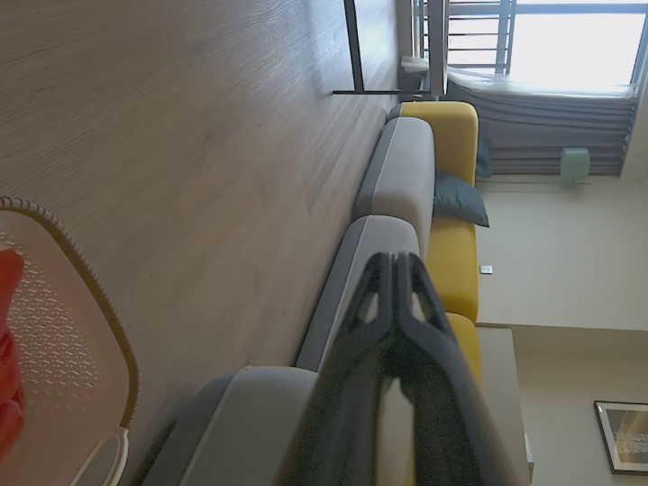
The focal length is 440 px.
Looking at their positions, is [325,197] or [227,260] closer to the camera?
[227,260]

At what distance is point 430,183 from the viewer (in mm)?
2430

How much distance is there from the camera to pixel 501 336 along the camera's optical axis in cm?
252.6

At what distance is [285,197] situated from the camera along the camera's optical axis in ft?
4.446

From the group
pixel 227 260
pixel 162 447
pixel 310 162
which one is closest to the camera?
pixel 162 447

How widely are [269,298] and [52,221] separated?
0.870m

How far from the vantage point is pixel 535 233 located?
317.5 cm

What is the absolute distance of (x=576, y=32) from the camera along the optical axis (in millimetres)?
3272

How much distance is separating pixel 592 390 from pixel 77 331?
284.0 cm

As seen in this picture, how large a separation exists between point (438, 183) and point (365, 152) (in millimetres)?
781

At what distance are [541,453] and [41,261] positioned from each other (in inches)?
101.79

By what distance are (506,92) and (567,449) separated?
2.748 m

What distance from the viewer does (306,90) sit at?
4.855ft

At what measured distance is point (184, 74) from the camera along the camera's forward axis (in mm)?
861

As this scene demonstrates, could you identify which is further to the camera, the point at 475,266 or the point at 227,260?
the point at 475,266

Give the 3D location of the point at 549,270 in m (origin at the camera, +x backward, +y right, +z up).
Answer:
(-2.856, 1.548, -0.196)

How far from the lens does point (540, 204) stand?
3.485m

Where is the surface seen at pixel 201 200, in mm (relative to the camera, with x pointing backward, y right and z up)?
(-943, -244, 88)

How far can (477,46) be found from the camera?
3.596m

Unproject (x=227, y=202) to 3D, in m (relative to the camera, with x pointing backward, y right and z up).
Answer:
(-1.040, -0.213, 0.094)

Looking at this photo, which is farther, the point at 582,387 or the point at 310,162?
the point at 582,387

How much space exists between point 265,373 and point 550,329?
2238mm

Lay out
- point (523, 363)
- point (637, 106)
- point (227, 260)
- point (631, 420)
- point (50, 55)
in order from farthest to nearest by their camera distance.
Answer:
point (637, 106), point (523, 363), point (631, 420), point (227, 260), point (50, 55)
